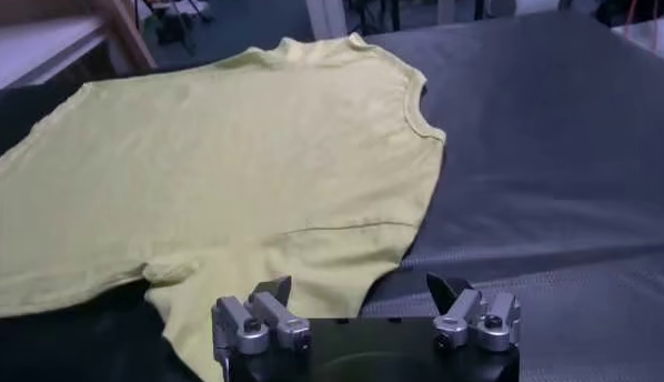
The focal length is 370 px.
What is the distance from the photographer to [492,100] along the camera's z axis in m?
0.422

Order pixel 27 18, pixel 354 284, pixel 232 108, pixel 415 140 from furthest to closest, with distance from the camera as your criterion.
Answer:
pixel 27 18 → pixel 232 108 → pixel 415 140 → pixel 354 284

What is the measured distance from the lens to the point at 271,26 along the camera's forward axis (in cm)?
340.7

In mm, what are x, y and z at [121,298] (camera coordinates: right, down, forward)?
(-172, 87, 300)

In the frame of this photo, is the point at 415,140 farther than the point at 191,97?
No

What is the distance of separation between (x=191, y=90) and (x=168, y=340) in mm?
425

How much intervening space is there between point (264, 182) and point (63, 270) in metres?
0.194

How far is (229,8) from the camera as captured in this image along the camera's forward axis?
162.20 inches

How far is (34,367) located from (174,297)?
108 millimetres

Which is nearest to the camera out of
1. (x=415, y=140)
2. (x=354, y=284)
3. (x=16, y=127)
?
(x=354, y=284)

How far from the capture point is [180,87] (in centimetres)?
59.4

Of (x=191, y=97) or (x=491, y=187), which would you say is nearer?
(x=491, y=187)

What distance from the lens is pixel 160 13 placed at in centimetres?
379.9

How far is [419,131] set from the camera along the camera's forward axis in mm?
398

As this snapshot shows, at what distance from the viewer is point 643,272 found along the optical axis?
0.237 metres

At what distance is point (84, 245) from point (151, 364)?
0.161 metres

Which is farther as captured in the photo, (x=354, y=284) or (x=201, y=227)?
(x=201, y=227)

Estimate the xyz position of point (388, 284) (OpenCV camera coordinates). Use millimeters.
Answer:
(41, 69, 266)

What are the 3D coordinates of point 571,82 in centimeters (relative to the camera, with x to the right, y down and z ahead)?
(28.3, -12.8, 42.2)

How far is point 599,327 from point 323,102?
0.376m

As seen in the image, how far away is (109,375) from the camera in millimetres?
251

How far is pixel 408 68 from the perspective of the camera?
51.2 cm

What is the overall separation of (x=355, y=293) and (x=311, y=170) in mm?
162
